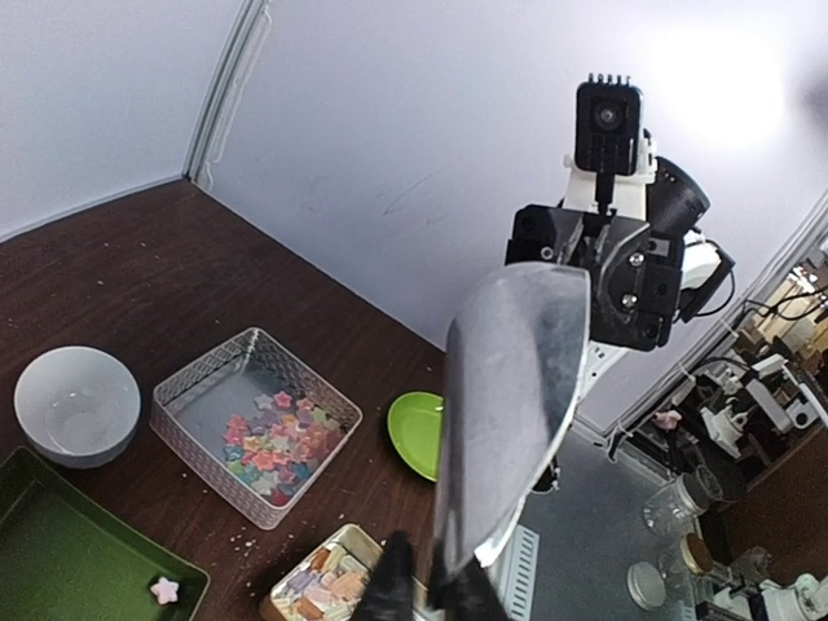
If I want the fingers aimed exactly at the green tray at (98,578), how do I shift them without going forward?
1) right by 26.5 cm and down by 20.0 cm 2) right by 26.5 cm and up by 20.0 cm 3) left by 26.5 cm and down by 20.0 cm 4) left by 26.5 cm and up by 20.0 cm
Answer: 3)
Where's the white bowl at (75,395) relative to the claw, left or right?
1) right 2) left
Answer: 2)
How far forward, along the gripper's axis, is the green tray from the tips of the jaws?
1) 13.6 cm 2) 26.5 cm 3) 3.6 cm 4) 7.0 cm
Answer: 4)
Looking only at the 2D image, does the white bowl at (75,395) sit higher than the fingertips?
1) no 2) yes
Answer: 2)
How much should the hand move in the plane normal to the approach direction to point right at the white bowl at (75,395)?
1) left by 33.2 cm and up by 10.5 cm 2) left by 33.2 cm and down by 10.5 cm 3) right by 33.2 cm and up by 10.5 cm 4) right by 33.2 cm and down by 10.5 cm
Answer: 2)
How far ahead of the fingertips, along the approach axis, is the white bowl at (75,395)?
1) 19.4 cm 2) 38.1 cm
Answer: 1)
